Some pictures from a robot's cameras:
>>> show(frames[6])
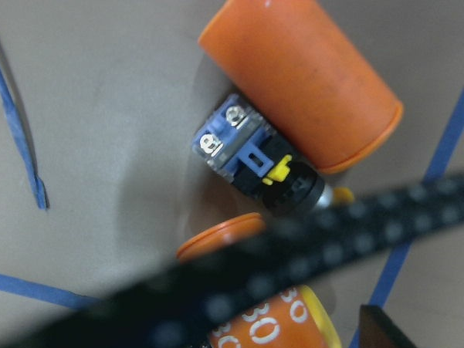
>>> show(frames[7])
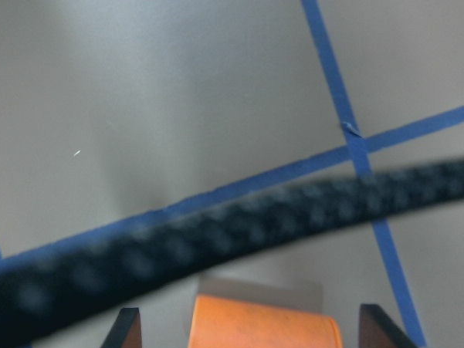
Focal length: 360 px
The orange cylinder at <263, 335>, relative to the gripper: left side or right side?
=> Right.
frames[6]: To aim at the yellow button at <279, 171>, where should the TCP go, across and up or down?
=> Right 1 cm / up 6 cm.
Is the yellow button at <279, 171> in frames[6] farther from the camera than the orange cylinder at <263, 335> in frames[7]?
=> No.
